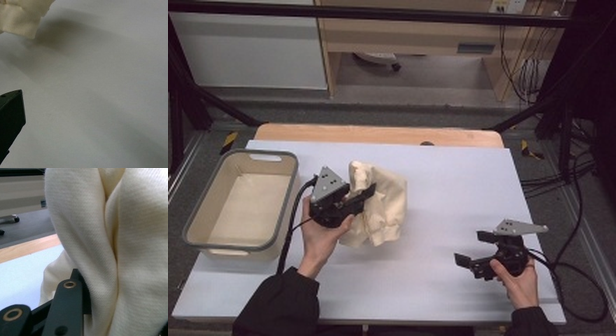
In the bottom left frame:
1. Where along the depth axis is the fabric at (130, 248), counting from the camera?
0.059 meters
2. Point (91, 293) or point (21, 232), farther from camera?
point (21, 232)
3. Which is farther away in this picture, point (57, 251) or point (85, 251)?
point (57, 251)
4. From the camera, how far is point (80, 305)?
0.065 meters
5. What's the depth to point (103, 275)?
0.071 meters
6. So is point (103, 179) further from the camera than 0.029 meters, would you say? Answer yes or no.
yes
